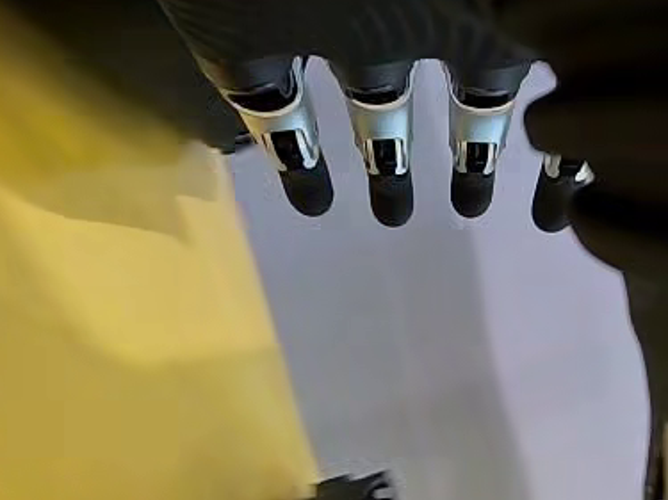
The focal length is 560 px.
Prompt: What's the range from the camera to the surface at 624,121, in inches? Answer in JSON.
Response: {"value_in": 2.3}

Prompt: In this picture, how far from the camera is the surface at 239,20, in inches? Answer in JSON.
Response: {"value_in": 3.7}

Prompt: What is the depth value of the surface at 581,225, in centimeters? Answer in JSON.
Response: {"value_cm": 7.2}

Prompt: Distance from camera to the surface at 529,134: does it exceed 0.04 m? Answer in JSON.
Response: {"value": true}

